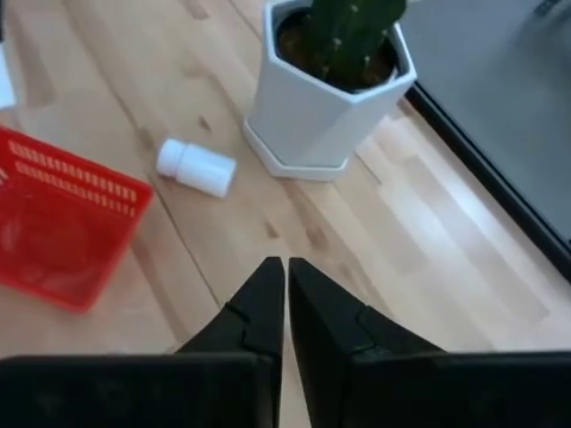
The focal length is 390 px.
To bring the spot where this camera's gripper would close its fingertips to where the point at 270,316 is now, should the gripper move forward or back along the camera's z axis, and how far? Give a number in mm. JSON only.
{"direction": "back", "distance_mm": 39}

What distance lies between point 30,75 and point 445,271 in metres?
0.49

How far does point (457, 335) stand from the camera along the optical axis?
387 millimetres

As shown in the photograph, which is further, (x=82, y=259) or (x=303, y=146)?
(x=303, y=146)

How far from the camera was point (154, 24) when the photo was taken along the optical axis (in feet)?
1.58

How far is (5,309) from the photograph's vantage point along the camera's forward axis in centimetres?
29.0

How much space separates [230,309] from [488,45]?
109.74 inches

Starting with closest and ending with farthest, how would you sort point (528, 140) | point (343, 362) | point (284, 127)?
point (343, 362) → point (284, 127) → point (528, 140)

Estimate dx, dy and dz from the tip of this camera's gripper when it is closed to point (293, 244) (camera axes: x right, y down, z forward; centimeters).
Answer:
(0.5, 1.2, 27.6)

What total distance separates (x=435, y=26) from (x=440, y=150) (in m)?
2.21

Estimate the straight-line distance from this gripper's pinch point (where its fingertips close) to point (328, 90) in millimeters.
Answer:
225

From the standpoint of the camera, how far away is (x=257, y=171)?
415 mm

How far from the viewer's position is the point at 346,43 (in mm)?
303

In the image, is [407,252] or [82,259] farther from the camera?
[407,252]

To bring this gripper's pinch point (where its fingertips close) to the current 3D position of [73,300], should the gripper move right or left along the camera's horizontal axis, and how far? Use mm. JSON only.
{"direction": "left", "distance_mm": 176}

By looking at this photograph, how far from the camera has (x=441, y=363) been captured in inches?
1.44

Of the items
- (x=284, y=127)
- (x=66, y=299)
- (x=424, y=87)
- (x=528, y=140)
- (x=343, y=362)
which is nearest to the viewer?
(x=343, y=362)

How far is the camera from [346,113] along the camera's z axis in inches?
12.35

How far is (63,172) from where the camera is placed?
320 mm

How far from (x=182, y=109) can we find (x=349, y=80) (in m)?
0.19

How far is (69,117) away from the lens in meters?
0.39

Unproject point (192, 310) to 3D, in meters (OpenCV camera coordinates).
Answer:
(-0.081, 0.083, 0.329)

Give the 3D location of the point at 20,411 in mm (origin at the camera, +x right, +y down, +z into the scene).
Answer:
(-25, 19, 35)

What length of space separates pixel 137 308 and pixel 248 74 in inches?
12.27

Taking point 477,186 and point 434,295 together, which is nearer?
point 434,295

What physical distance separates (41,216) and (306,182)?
0.26m

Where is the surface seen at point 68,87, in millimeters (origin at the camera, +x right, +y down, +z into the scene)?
(-236, -138, 402)
